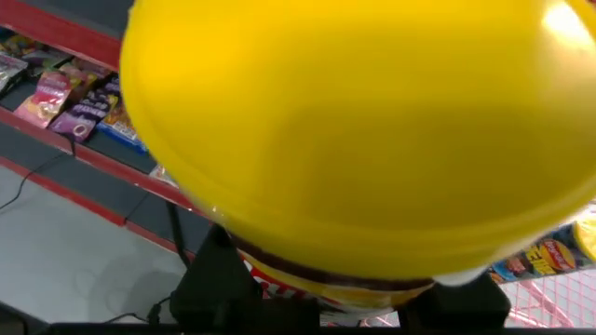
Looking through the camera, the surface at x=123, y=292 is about 1069 mm away.
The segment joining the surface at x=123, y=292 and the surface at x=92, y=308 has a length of 104 mm.
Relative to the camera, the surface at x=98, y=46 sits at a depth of 376 mm.
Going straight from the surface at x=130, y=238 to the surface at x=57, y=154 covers 460 mm.
